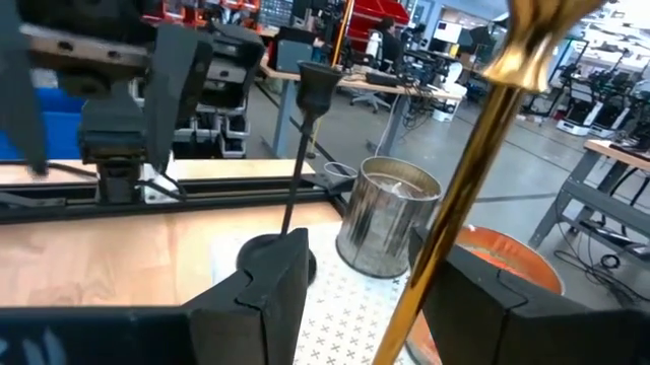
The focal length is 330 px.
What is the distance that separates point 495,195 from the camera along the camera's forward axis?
9.774 feet

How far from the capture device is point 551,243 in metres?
2.453

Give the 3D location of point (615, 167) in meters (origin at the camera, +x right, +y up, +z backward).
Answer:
(1.828, 0.105, -2.052)

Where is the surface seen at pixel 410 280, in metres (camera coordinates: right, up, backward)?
(0.022, -0.025, -0.086)

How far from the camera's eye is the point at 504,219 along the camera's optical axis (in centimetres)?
259.9

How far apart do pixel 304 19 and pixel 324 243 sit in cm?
380.7

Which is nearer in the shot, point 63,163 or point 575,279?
point 63,163

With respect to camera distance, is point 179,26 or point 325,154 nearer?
point 179,26

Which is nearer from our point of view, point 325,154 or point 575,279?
point 575,279

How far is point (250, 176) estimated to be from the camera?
65.6 cm

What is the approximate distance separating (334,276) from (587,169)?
245.2 centimetres

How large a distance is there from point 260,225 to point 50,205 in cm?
29.0

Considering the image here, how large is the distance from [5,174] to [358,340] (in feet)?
1.959

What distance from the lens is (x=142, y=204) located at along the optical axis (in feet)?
1.642

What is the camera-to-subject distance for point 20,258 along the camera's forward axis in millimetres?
391

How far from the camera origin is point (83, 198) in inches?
19.38

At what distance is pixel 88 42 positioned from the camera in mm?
161

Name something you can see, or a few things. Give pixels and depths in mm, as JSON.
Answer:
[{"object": "gold candle stick holder", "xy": [462, 193], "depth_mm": 69}]
